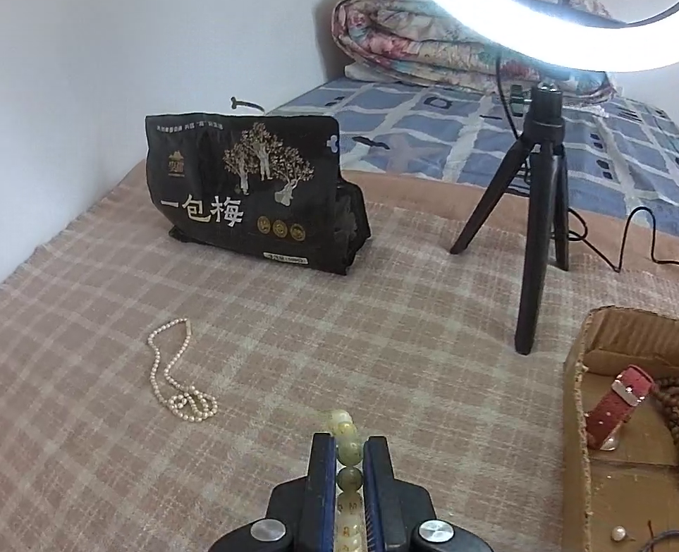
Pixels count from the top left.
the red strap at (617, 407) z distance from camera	20 centimeters
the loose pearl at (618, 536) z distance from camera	18 centimeters
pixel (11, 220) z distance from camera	46 centimeters
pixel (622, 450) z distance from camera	23 centimeters
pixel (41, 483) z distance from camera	24 centimeters
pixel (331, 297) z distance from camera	38 centimeters
